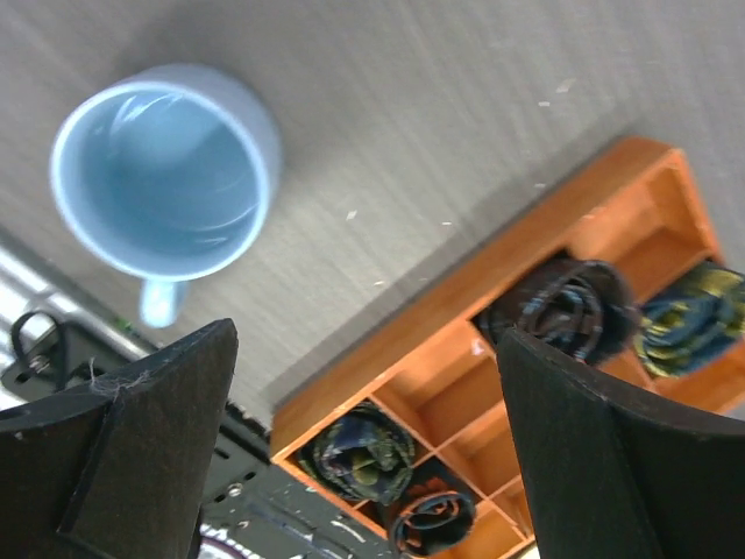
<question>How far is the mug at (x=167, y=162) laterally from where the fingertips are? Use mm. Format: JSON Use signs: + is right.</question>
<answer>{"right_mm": -124}</answer>
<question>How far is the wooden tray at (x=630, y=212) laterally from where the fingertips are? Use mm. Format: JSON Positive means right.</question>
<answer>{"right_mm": 200}</answer>
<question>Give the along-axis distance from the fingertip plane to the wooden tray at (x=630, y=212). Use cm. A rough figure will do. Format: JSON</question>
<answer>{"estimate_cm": 18}</answer>
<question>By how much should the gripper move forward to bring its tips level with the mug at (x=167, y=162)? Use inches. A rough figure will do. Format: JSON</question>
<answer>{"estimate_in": 6}</answer>
